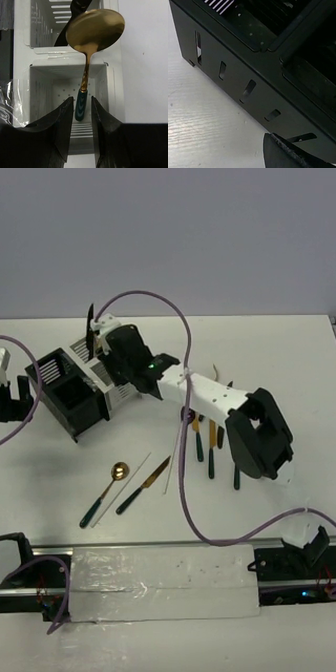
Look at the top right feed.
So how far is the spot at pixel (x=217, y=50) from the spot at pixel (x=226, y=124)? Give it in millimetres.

Approx. 122 mm.

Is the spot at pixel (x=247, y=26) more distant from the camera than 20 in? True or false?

False.

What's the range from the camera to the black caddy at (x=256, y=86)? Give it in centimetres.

Approx. 22.6 cm.

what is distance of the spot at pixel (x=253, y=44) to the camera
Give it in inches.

Approx. 8.3 in.

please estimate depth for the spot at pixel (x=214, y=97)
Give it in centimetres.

Approx. 32.6 cm.

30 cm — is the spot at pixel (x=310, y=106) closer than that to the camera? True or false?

True.

